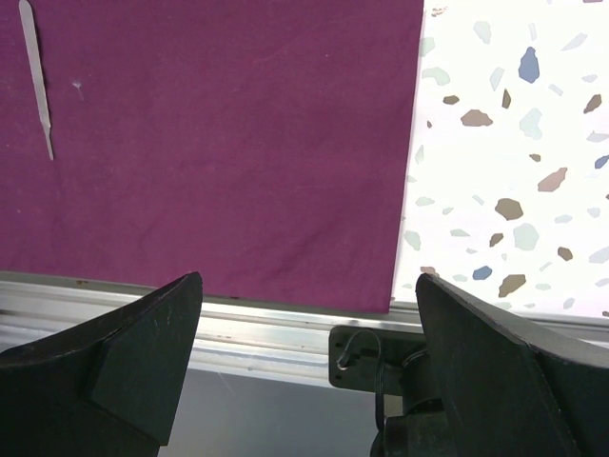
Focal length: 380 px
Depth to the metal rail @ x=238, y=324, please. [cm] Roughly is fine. 37 centimeters.
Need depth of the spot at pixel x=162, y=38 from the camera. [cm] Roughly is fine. 28 centimeters.
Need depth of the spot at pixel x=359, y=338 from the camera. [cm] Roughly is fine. 35 centimeters.
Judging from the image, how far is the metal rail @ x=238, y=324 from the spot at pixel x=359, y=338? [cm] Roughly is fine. 12 centimeters.
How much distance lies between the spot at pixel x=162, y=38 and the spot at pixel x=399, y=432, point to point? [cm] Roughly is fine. 32 centimeters.
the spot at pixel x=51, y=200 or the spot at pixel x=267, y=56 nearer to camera The spot at pixel x=267, y=56.
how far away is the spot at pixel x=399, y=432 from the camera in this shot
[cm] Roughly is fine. 24 centimeters.
